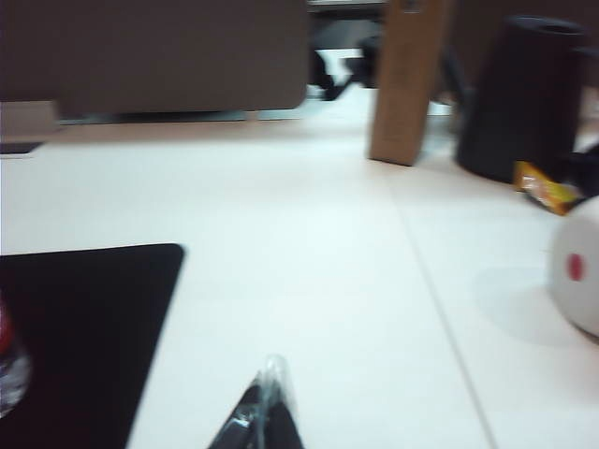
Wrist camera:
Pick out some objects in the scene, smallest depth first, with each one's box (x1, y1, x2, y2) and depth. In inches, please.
clear bottle with red cap: [0, 293, 31, 418], 10.5 in
white round object: [549, 197, 599, 336], 12.0 in
black mouse pad: [0, 244, 183, 449], 12.6 in
yellow snack wrapper: [514, 161, 582, 215], 18.0 in
black cylindrical container: [457, 16, 587, 182], 19.1 in
brown cardboard box: [369, 0, 451, 166], 19.5 in

